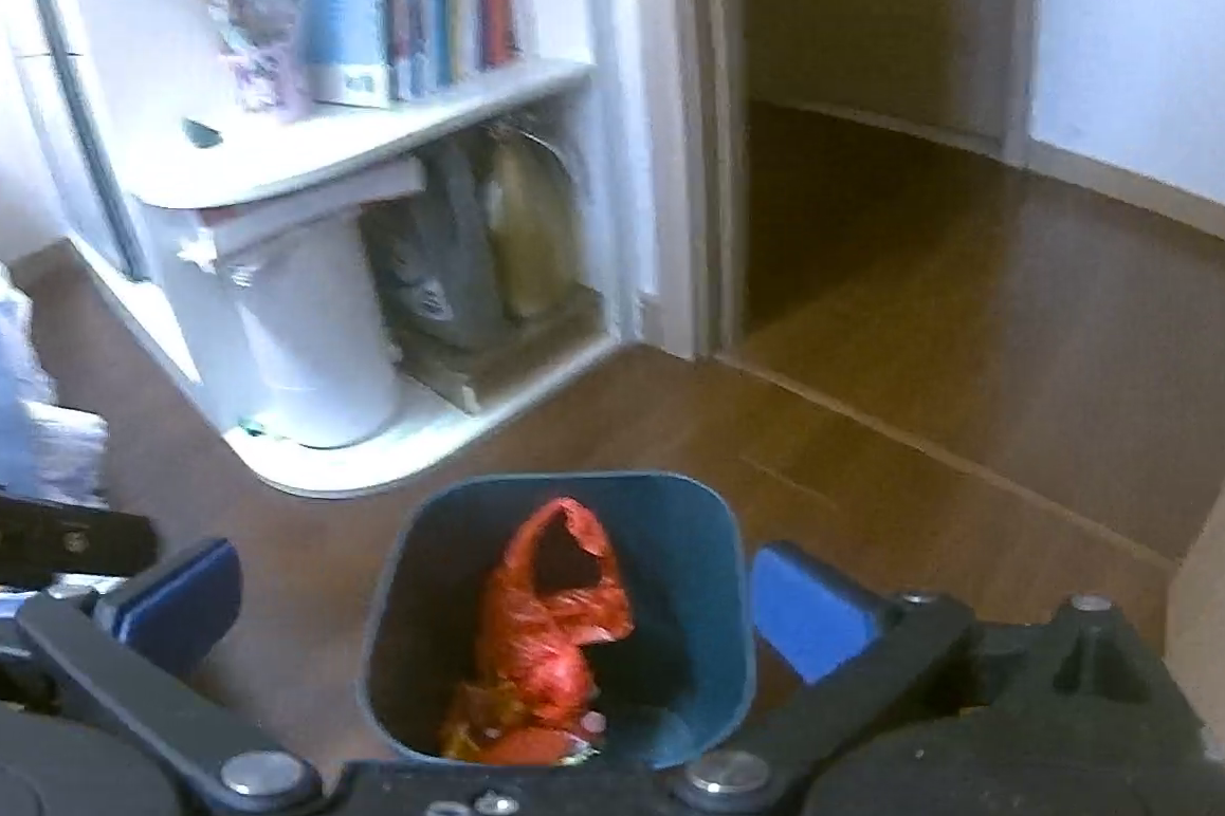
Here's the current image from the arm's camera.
[request] What's the actual width across the white container in metres? Leave out the unit.
[reply] 0.23
[request] From the camera, how far is the white container in metres? Leave out the unit.
[reply] 1.24
